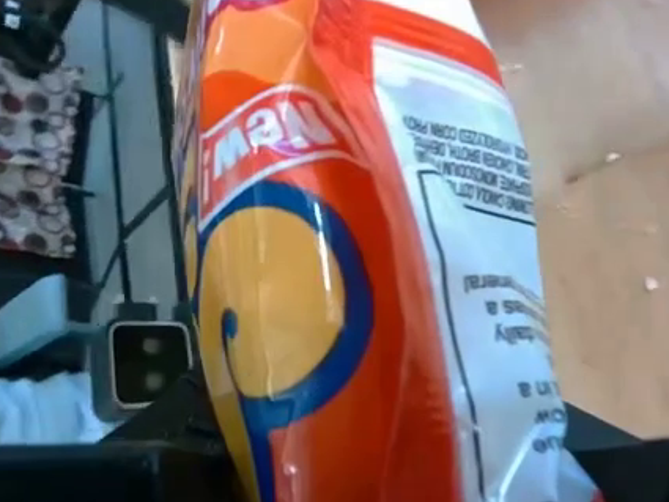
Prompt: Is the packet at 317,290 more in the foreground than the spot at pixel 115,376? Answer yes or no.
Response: Yes.

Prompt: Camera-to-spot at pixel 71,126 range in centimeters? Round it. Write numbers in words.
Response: Two hundred sixty-two centimetres.

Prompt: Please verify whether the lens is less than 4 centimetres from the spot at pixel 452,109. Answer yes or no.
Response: No.

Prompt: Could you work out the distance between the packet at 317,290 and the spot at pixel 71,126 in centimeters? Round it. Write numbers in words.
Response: Two hundred ninety-nine centimetres.

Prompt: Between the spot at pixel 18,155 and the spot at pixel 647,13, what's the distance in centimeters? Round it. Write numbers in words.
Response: Two hundred seventy-four centimetres.

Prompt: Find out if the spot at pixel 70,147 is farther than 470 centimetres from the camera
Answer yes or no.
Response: No.

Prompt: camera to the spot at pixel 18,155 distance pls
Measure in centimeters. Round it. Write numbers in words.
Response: Two hundred thirty-five centimetres.

